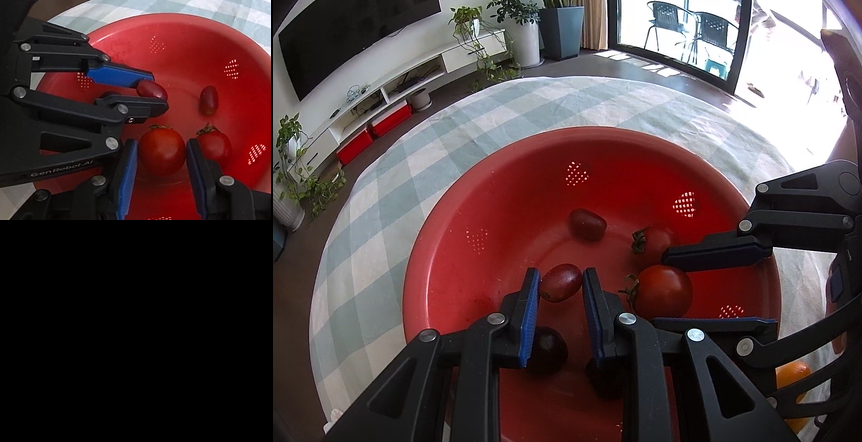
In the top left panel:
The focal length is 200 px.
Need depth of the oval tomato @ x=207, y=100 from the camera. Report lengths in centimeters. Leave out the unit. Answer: 16.5
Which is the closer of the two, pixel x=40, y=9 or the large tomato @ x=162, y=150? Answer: large tomato @ x=162, y=150
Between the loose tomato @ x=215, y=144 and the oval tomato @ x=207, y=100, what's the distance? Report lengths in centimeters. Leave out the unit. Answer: 4.9
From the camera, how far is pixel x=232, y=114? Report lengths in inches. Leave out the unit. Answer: 6.2
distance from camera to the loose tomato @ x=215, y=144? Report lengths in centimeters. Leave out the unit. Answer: 13.0
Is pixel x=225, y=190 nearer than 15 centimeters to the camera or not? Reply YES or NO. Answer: YES
